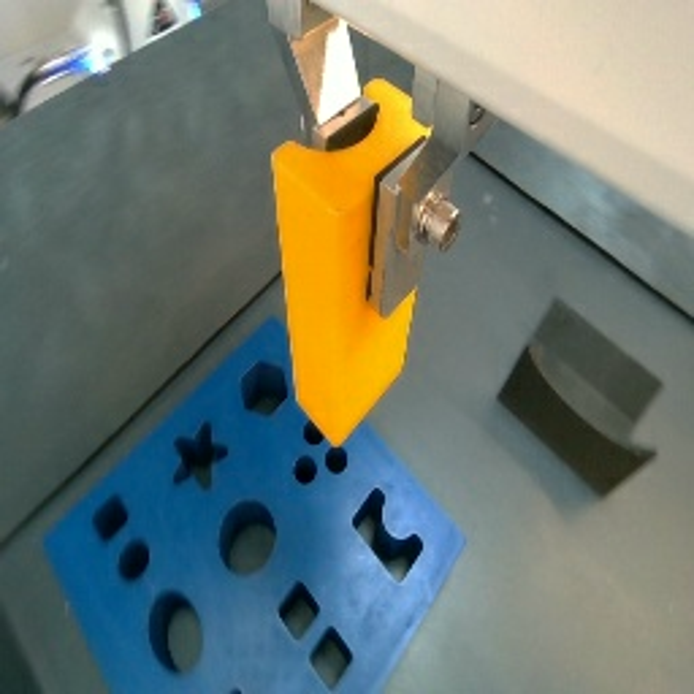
Which is closer: the blue board near 258,543, the long orange bar near 348,286? the long orange bar
What depth does the camera see the spot at pixel 473,559 at? 14.7 in
I'd like the distance from the camera to the spot at pixel 473,36. 2.7 in
Camera distance of the spot at pixel 364,69? 26.8 in
nearer the camera? the spot at pixel 489,60 or the spot at pixel 351,139 the spot at pixel 489,60
Give me the range from the camera to the spot at pixel 199,177. 17.0 in
Estimate depth: the spot at pixel 231,310. 18.2 in
Based on this photo, what's the distance between the long orange bar near 348,286 and the blue board near 258,543? 11.2 in
